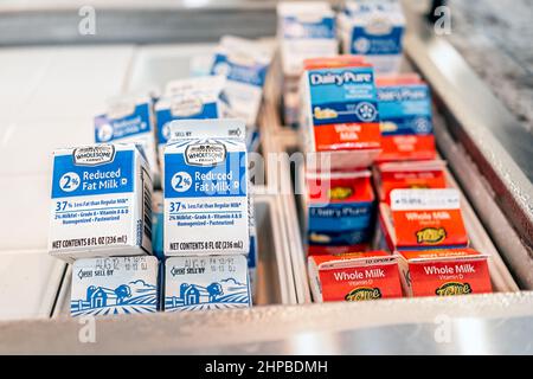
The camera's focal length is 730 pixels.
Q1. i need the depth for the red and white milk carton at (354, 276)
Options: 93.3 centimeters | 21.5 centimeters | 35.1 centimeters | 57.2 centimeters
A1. 57.2 centimeters

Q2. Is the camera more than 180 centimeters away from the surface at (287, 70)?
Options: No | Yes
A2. No

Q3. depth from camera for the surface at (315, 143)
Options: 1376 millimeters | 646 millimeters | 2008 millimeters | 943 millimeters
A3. 646 millimeters

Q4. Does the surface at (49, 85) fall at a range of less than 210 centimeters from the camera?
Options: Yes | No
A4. Yes

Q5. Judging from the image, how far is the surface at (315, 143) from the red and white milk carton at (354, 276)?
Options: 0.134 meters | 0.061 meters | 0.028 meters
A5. 0.134 meters

